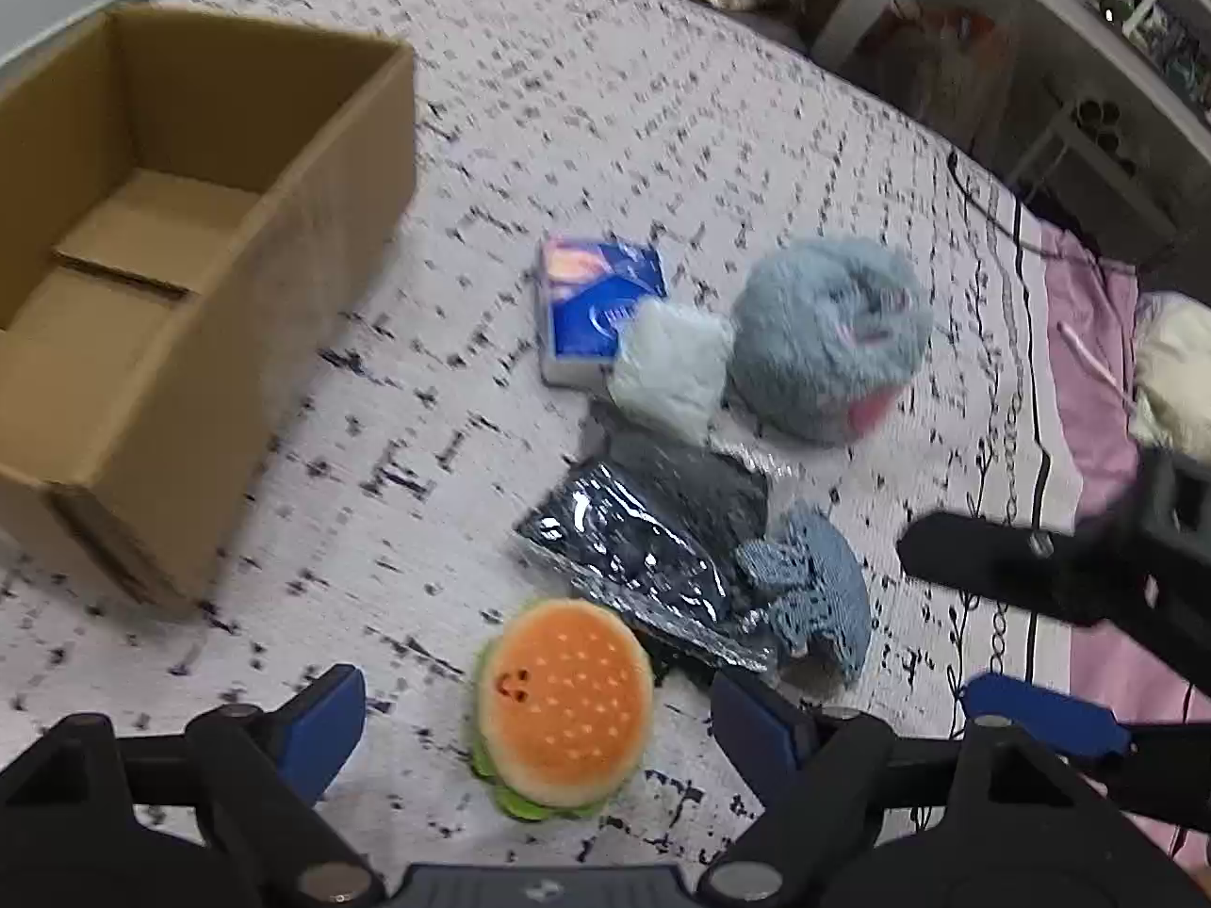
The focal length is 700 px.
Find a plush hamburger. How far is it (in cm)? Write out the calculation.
Pixel: (564, 711)
Opposite edges: (563, 598), (563, 815)
Apparent span = 815 − 598 = 217 px
Actual span ≈ 5.8 cm
Distance from the camera = focal length × actual span ÷ apparent span = 700 × 5.8 ÷ 217 = 18.7 cm
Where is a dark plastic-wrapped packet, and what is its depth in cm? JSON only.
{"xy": [643, 540], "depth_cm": 20.2}
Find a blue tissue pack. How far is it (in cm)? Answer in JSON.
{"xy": [597, 300], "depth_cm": 25.3}
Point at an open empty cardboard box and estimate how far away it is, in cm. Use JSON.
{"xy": [106, 275], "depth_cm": 23.8}
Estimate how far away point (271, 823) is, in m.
0.067
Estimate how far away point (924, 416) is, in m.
0.284
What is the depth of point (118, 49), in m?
0.207
